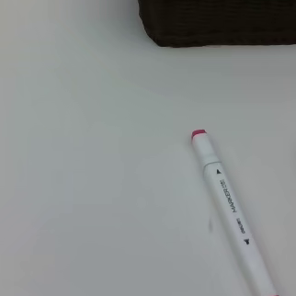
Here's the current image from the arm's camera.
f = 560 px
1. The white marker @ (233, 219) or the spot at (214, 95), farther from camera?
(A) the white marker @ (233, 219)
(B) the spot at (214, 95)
B
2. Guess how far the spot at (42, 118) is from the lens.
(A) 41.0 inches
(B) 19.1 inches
B
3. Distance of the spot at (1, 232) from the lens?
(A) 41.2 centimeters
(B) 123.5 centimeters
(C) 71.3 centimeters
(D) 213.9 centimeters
A
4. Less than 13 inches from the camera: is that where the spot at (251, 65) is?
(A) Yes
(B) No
B
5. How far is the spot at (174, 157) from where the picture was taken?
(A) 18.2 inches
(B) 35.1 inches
A
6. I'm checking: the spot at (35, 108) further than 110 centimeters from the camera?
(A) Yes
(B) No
B
